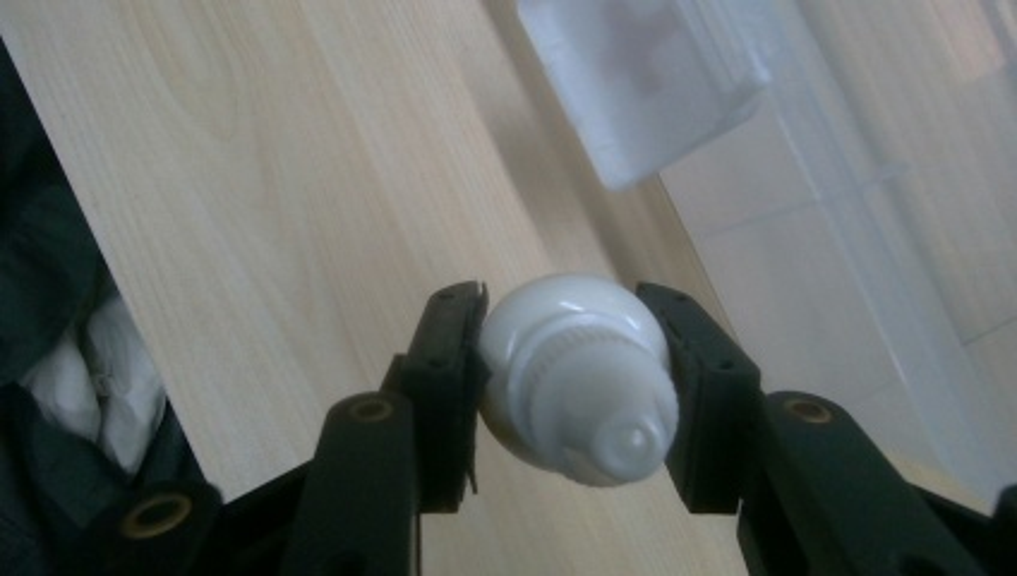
<question>Does a 1 centimeter opening suffice to grasp the white bottle at x=581, y=402 across its width? True or false?</question>
<answer>False</answer>
<question>Estimate the distance from the camera to the white bottle at x=581, y=402. Report lengths in centimetres. Just the number.</question>
<answer>6.7</answer>
